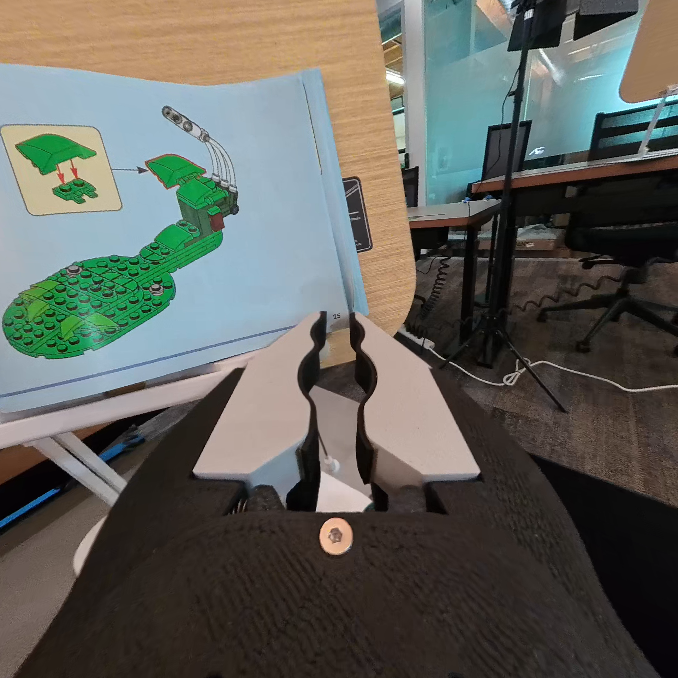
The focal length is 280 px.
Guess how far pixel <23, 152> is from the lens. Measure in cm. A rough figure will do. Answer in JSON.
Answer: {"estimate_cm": 12}
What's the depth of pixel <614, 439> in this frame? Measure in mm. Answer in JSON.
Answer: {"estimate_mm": 1028}
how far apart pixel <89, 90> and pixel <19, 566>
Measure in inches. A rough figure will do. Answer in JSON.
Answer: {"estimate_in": 14}
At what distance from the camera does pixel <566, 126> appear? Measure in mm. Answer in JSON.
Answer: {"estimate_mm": 2478}
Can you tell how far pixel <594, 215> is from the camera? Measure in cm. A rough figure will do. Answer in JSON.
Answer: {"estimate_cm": 152}
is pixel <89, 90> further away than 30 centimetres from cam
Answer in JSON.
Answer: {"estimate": false}
